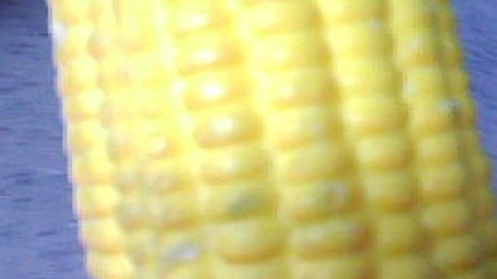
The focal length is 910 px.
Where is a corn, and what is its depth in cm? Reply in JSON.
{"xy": [285, 204], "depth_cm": 8.9}
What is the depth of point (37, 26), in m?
0.368
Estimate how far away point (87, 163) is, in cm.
9.9
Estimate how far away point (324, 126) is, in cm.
9.1
